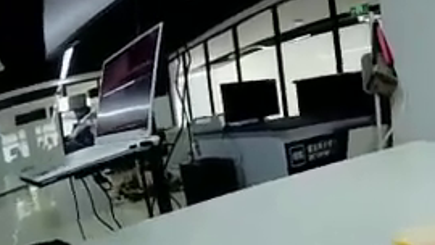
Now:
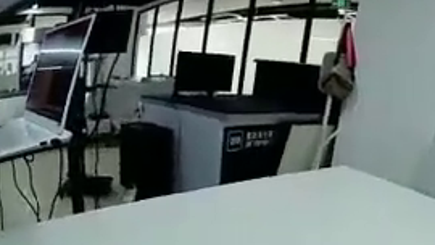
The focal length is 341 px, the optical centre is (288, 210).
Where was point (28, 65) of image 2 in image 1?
[69, 134]
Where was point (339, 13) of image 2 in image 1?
[360, 20]
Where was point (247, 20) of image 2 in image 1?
[274, 46]
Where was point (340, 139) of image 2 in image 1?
[397, 135]
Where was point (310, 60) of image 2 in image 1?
[347, 69]
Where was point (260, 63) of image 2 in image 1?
[299, 83]
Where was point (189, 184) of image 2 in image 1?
hidden
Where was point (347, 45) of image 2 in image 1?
[380, 43]
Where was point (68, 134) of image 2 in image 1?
[156, 138]
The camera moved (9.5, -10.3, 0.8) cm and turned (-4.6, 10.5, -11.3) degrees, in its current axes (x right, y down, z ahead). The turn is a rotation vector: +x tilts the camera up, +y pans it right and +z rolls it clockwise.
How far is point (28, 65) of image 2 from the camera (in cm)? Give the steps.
Same point in image 1: (69, 134)
Lens distortion: too large to triangulate
Estimated depth ≈ 384.2 cm
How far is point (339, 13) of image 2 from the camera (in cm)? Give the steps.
Same point in image 1: (360, 20)
Lens distortion: too large to triangulate
Estimated depth ≈ 312.8 cm
